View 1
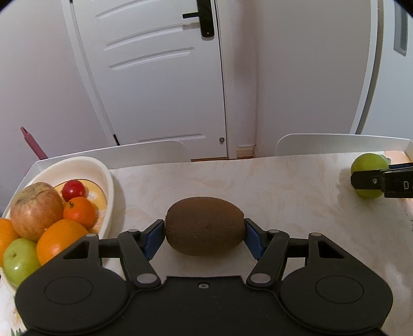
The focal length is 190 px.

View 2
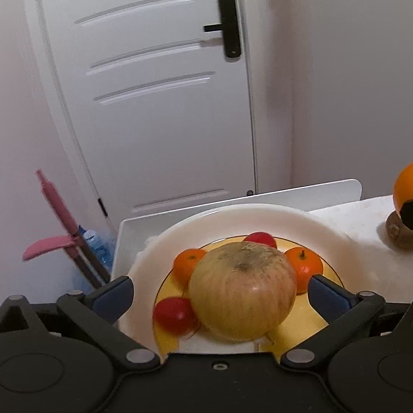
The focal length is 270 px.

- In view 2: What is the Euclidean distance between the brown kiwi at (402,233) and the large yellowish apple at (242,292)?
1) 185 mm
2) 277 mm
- 1
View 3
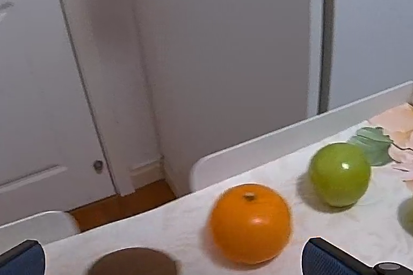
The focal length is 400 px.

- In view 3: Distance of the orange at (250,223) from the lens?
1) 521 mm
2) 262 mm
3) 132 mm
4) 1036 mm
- 2
